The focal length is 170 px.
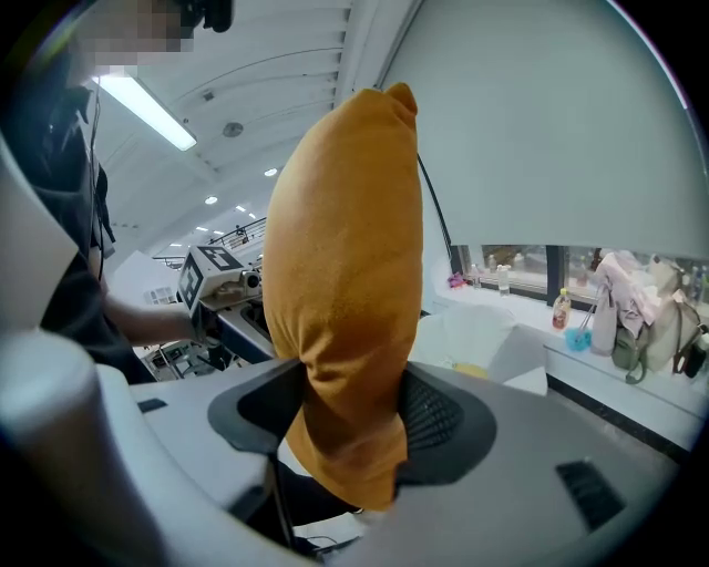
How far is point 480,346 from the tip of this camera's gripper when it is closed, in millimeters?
1103

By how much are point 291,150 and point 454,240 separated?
2.616 metres

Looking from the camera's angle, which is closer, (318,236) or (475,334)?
(318,236)

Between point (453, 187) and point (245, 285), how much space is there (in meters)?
1.556

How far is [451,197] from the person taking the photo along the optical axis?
121.7 cm

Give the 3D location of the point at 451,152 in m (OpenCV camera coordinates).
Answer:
(0.755, -0.983, 0.981)

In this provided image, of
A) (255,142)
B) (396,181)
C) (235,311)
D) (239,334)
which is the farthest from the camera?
(255,142)

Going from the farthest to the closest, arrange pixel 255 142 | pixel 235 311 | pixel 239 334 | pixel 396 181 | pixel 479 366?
pixel 255 142 > pixel 479 366 > pixel 235 311 > pixel 239 334 > pixel 396 181

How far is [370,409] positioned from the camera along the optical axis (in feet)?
0.238

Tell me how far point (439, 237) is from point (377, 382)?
5.601ft

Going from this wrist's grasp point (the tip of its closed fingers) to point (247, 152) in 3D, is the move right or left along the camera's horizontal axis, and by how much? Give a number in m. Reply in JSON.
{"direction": "left", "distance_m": 1.577}

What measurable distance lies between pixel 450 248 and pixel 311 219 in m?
1.766

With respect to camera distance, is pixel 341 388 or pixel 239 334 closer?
pixel 341 388

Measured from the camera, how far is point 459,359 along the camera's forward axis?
89.8 cm

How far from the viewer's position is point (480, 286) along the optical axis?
4.153ft

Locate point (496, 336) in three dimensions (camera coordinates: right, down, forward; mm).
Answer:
(825, 319, 755)

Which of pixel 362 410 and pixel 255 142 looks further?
pixel 255 142

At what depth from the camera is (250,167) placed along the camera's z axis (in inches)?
81.46

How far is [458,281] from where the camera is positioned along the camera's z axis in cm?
147.5

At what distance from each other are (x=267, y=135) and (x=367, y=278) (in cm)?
290.4

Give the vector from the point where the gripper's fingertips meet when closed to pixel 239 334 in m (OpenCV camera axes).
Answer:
(-0.102, 0.000, 0.032)

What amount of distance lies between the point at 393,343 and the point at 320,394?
0.046 meters

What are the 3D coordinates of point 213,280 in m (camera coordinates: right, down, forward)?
(-0.156, 0.000, 0.155)

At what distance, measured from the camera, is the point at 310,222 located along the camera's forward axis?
0.225ft

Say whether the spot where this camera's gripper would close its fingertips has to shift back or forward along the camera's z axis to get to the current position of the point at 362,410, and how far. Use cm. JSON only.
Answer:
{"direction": "back", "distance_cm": 3.5}

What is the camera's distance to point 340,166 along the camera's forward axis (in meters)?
0.062

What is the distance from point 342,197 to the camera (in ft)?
0.207
